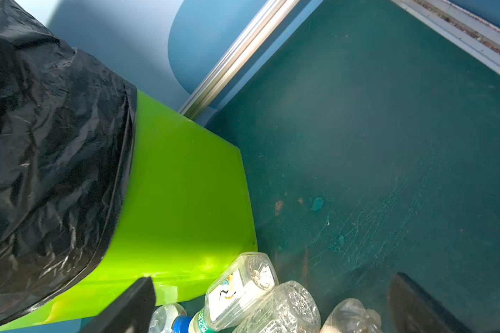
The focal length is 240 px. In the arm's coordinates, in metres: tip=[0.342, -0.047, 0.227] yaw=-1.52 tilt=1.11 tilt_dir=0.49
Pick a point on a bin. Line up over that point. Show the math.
Bin: at (180, 196)
Spot straight below the gripper: (398, 283)
Offset right in the picture ≈ -0.196 m
Offset up in the picture ≈ 0.095 m
Picture right, in the arm's axes = (cos(yaw), sin(yaw)) = (cos(-1.52), sin(-1.52)) = (0.051, -0.999)
Picture up, in the arm's axes = (-sin(yaw), cos(yaw)) = (0.999, 0.051)
Move = offset right * picture right + offset up * picture up = -0.196 * (0.051, -0.999) + 0.095 * (0.999, 0.051) = (0.085, 0.201) m
Goal = tip + move = (0.342, -0.047) + (0.085, 0.201) = (0.427, 0.154) m
Distance to move = sqrt(0.085^2 + 0.201^2) = 0.218 m
Lined up before moving (within 0.02 m)? 0.218 >= 0.02, so no
